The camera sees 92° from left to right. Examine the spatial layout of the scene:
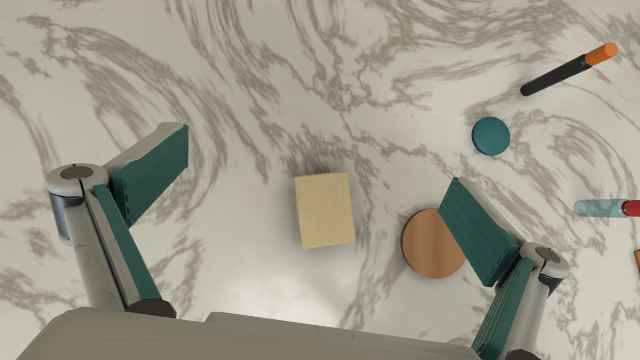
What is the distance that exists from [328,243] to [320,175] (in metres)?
0.086

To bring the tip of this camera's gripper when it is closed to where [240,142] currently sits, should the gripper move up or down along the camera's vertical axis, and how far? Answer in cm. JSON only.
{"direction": "up", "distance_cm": 4.7}

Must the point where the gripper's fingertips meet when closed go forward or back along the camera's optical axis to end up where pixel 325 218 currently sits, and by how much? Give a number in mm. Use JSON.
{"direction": "forward", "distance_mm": 217}

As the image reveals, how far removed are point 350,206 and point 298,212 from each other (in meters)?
0.066

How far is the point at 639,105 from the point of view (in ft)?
1.694

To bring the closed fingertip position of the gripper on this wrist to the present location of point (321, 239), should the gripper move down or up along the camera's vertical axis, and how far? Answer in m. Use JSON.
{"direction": "down", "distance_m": 0.080}

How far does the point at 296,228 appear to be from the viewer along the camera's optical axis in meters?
0.433

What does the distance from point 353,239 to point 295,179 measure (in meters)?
0.105

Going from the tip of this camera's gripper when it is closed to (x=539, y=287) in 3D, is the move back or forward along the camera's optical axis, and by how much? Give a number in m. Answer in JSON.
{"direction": "back", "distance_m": 0.060}

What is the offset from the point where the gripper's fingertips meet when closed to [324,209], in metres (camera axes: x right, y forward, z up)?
(0.005, 0.218, -0.043)

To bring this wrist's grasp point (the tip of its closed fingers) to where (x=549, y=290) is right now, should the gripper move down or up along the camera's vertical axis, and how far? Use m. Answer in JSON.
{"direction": "down", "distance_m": 0.047}

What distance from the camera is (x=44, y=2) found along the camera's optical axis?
42.1cm

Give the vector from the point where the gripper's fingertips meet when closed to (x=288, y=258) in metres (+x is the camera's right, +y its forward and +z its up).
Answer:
(-0.045, 0.256, -0.114)

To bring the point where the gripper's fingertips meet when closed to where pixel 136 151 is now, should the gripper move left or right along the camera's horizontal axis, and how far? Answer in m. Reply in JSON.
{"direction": "left", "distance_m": 0.075}

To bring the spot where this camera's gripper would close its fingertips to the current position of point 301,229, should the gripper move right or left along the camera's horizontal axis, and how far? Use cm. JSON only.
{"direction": "left", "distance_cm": 2.4}

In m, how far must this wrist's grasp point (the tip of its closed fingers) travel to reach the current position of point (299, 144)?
0.277

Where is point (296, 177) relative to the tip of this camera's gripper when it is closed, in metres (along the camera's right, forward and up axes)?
(-0.031, 0.217, -0.002)

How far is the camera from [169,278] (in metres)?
0.409

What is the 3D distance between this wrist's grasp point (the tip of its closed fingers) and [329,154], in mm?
278

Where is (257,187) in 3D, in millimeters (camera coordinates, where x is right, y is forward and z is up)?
(-87, 432, -10)
